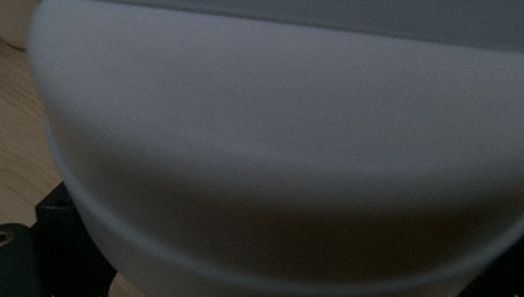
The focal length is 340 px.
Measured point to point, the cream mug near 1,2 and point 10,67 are 4.1 centimeters apart.
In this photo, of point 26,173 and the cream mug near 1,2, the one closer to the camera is point 26,173.
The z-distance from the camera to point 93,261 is 7.5 centimeters.
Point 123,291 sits 13.2 centimeters from the camera.
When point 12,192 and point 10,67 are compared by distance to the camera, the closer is point 12,192.
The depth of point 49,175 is 16.7 centimeters.
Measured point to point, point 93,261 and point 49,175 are 11.6 centimeters apart.
